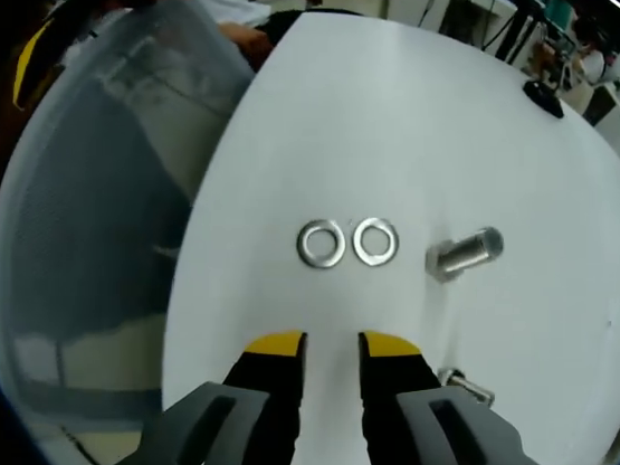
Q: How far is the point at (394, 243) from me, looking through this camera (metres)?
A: approx. 0.169 m
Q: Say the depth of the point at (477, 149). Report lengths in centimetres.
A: approx. 19.0 cm
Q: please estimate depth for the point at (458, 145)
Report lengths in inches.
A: approx. 7.5 in
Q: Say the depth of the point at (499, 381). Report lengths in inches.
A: approx. 4.9 in
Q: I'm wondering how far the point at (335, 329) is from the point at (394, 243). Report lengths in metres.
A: approx. 0.077 m
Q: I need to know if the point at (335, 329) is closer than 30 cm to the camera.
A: yes
